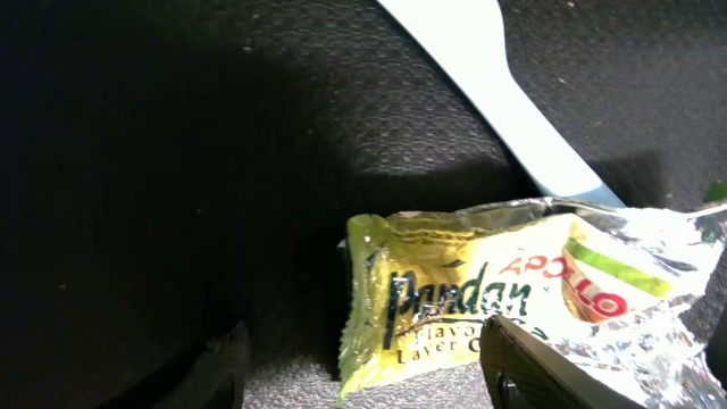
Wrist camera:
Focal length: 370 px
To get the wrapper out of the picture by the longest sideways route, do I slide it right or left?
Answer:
left
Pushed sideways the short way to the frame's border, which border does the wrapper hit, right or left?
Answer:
right
